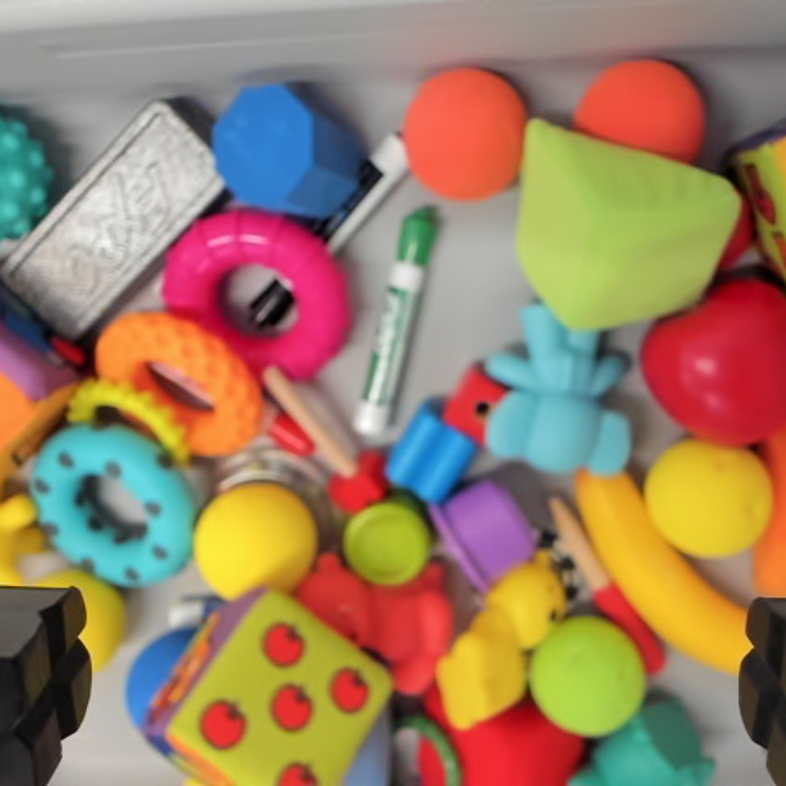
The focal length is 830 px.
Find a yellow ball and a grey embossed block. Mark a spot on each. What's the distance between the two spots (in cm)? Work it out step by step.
Yellow ball: at (254, 537), depth ≈ 41.8 cm
Grey embossed block: at (112, 213), depth ≈ 41.2 cm
Difference across the image ≈ 17.6 cm
Depth difference = 41.8 - 41.2 = 0.6 cm
Total distance = √(difference across the image² + depth difference²) = √(17.6² + 0.6²) = 17.6 cm
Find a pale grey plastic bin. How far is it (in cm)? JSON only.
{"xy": [382, 41], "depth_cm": 35.1}
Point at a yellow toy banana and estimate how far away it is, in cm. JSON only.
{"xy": [652, 573], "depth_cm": 44.0}
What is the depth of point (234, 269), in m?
0.44
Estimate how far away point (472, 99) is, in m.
0.38
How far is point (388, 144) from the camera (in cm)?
40.8
